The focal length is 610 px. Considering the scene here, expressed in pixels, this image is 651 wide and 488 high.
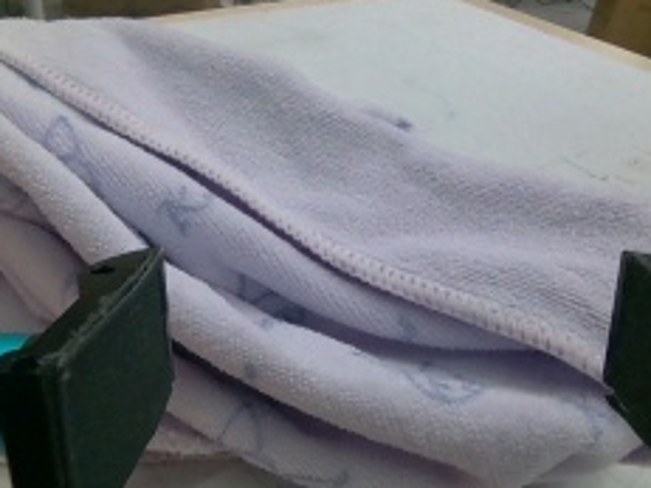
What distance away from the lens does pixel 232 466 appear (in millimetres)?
158

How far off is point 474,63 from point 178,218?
0.34m

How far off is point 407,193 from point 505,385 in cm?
6.5

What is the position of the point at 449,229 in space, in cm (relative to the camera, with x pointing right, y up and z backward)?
(3.4, 0.4, -16.9)

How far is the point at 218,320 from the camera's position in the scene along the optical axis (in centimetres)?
11.8

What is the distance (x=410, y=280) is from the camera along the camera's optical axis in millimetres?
138

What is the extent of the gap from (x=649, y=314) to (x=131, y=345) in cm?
7.1

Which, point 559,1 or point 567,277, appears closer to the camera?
point 567,277

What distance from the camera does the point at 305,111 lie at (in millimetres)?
181

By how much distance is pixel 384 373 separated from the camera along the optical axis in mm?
119

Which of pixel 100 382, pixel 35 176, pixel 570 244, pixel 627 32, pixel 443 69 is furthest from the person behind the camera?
pixel 627 32

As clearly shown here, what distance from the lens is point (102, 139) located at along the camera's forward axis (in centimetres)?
14.5

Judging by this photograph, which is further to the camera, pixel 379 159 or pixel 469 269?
pixel 379 159

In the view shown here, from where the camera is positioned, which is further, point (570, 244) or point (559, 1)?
point (559, 1)

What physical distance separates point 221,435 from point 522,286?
77 millimetres

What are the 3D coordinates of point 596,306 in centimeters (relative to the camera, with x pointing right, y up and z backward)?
(6.1, -1.4, -13.7)

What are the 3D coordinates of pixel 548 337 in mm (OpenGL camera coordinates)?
(46, -19, -126)

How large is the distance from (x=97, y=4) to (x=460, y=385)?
239.0 centimetres

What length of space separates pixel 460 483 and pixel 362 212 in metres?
0.07

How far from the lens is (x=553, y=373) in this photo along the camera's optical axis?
0.14m

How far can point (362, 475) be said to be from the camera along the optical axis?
142 millimetres

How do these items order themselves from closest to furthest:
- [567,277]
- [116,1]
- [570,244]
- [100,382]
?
[100,382], [567,277], [570,244], [116,1]

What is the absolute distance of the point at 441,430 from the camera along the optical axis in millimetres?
111
